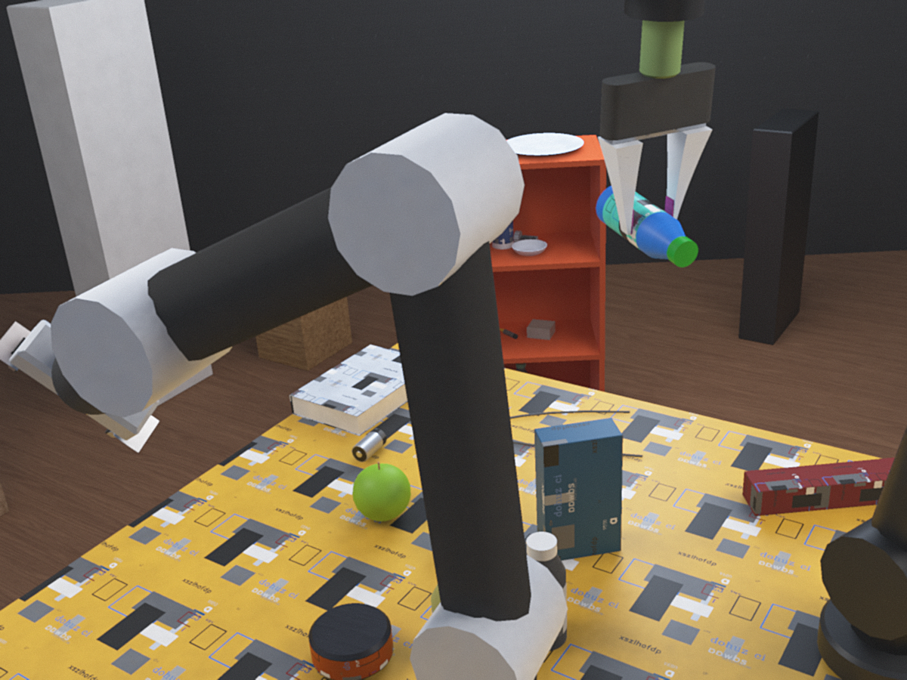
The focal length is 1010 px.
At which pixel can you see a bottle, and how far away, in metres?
(650, 230), 1.071 metres

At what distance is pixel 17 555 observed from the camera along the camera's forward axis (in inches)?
107.16

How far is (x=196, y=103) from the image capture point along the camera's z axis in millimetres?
4088

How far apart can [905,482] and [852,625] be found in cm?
19.1

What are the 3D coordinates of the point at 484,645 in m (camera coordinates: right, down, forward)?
(0.022, 0.220, 0.724)

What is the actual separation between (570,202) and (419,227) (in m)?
2.439

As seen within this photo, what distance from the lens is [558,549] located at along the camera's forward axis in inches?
45.39

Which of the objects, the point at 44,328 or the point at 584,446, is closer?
the point at 44,328

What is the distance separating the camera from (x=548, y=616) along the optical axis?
775 mm

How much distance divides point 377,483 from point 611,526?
28.4 cm

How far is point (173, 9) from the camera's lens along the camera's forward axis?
12.890ft

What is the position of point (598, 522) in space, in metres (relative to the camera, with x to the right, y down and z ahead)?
(0.165, 0.208, 1.147)

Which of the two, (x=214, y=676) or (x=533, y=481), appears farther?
(x=533, y=481)

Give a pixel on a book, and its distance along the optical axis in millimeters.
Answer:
(354, 392), 1491 millimeters

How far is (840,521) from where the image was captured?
1196 mm

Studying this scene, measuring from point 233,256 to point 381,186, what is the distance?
12.8 centimetres

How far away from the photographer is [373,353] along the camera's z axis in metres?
1.606

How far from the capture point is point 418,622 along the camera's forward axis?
1081 millimetres

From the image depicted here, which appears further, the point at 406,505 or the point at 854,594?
the point at 406,505
